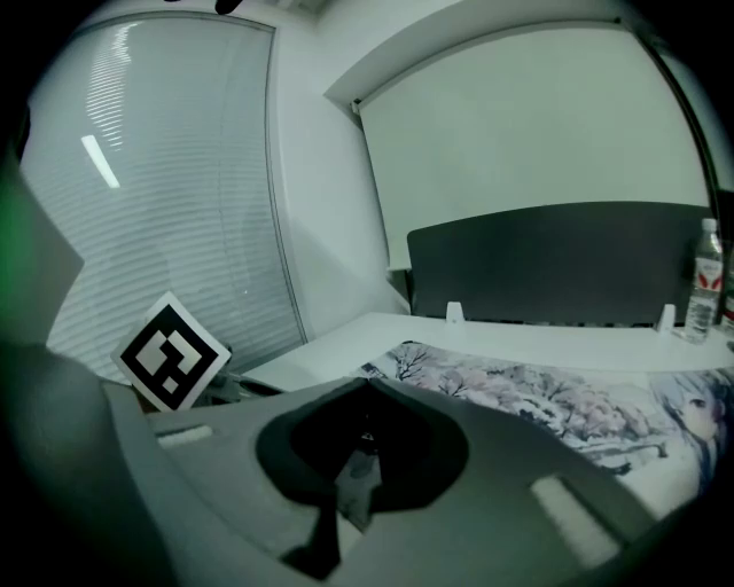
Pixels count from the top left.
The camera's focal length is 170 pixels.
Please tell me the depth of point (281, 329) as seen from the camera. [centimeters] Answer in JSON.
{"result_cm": 47.7}
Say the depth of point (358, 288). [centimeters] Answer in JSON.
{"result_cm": 67.3}
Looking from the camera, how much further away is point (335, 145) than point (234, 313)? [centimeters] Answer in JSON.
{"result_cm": 19.3}
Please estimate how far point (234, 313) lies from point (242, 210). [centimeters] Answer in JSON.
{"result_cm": 28.2}
